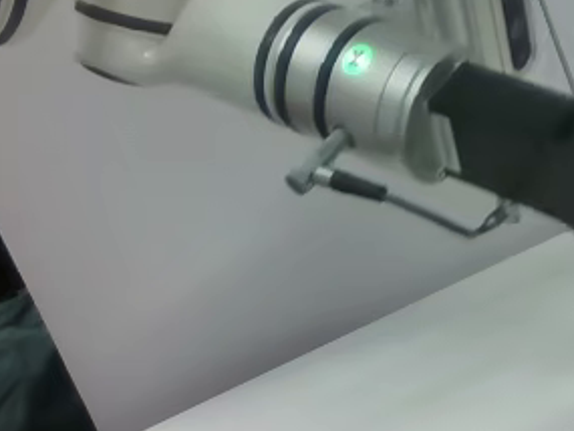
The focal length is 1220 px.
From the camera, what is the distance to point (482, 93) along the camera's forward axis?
495 mm

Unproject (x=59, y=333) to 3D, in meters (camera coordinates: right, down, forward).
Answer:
(-0.155, 0.081, 0.864)

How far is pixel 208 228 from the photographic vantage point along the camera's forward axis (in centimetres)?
86.2

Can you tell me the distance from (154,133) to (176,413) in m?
0.198

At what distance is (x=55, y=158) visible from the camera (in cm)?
84.5

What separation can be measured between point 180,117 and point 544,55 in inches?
10.37

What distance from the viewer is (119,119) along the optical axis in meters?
0.845

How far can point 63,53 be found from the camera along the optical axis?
2.738 ft

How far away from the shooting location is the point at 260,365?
34.51 inches

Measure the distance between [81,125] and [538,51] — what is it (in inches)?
12.77

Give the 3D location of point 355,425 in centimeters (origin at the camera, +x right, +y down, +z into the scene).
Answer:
(3.8, 11.7, 68.2)

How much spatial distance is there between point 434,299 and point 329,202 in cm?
10.1

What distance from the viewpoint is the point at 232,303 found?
2.858ft

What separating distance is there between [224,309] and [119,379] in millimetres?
86

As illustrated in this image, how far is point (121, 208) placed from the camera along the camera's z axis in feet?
2.803

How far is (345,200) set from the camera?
868mm

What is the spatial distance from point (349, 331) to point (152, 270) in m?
0.145

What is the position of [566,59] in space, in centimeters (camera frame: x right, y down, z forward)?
(20.2, -11.3, 86.8)
